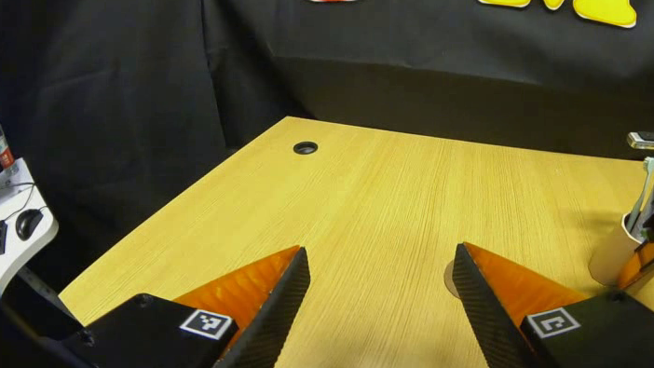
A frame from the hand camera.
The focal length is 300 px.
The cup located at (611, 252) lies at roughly 0.225 metres from the camera.
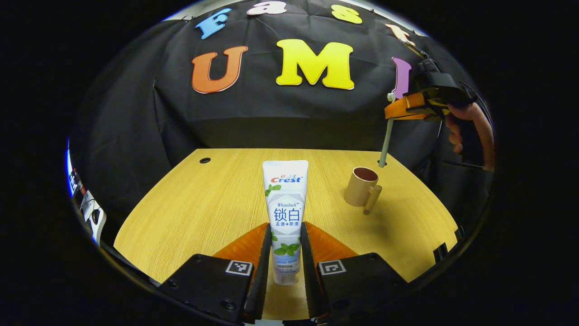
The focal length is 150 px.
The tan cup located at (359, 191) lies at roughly 0.337 metres from the camera.
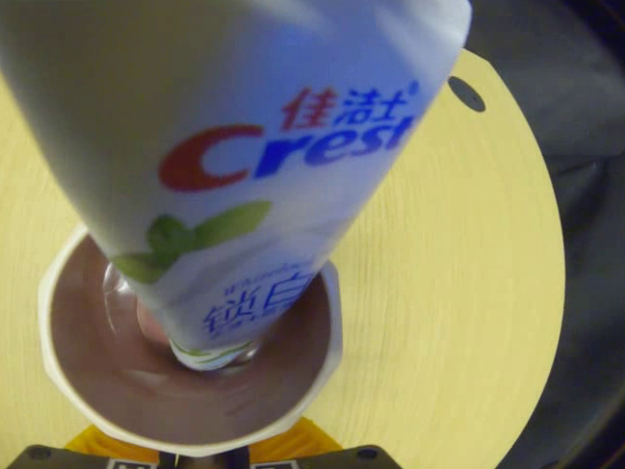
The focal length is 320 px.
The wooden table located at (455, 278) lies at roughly 0.218 metres from the camera.
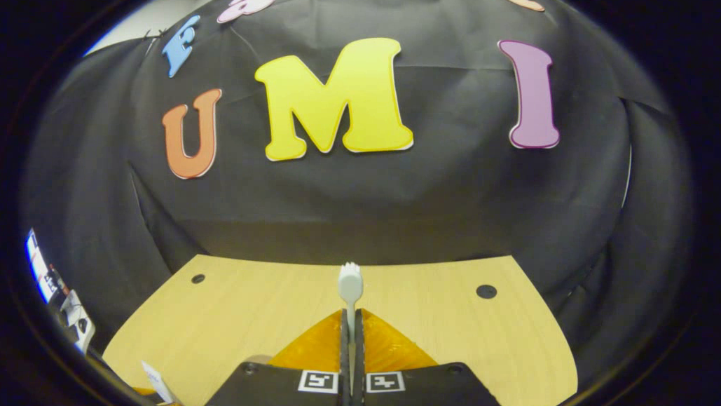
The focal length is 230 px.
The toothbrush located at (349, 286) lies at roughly 0.125 metres from the camera.
